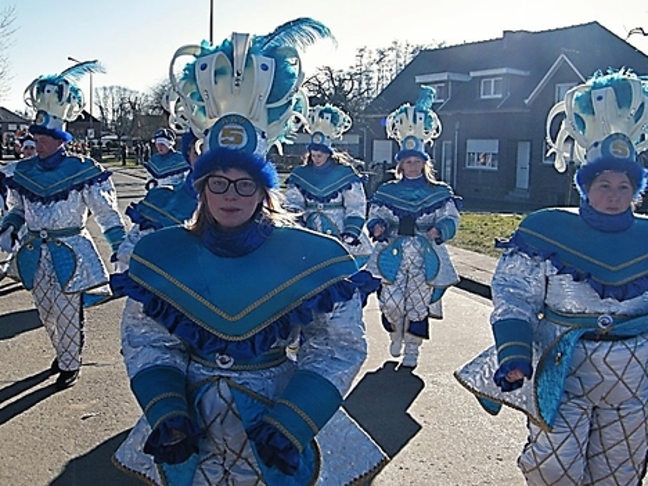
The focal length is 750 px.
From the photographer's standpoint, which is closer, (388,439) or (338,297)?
(338,297)

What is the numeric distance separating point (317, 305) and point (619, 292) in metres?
1.41

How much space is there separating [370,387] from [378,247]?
4.18ft

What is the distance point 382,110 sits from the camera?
37.0 metres

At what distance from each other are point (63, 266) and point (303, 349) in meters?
3.57

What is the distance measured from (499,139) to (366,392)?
24.9m

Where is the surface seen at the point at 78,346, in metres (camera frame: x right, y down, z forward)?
(-1.96, 0.83, 5.95)

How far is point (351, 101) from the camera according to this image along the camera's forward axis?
131ft

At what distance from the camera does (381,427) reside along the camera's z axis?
5316 mm

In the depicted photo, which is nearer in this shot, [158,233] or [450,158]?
[158,233]

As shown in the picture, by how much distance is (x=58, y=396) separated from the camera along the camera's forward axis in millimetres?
5819

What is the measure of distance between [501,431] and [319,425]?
10.7 ft

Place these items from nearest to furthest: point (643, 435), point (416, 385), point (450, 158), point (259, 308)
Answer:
point (259, 308), point (643, 435), point (416, 385), point (450, 158)

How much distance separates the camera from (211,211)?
2581 mm

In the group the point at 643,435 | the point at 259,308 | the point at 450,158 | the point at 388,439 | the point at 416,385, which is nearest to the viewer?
the point at 259,308

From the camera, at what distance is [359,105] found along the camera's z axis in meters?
39.7

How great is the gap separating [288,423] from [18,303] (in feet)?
26.2

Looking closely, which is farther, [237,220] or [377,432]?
[377,432]

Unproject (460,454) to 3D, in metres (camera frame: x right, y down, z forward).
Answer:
(0.89, 1.38, 4.86)

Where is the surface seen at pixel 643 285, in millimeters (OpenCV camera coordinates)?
(1350, 182, 3168)

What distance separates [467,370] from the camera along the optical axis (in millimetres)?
3566

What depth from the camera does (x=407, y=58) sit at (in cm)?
5878

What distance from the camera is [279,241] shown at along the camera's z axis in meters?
2.63
